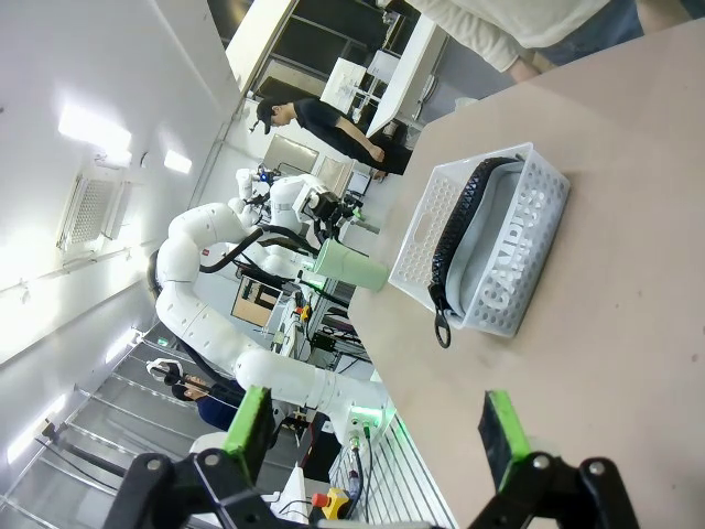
the camera and pixel (144, 319) less than 2.9 meters apart?
[A] Yes [B] No
Answer: B
the camera and pixel (525, 83) less than 0.8 meters apart?
[A] No [B] Yes
Answer: B
the camera and pixel (131, 191) less than 2 meters apart?
[A] Yes [B] No
Answer: B
the camera and pixel (42, 63) less than 0.63 meters apart?
[A] No [B] Yes
Answer: A
the camera and pixel (142, 208) less than 2 meters apart?
[A] No [B] Yes
Answer: A
the camera and pixel (69, 497) less than 5 meters apart?
[A] Yes [B] No
Answer: A
What depth would a depth sensor at the camera report for pixel (253, 47)?
[A] 9.63 meters [B] 4.82 meters
Answer: B
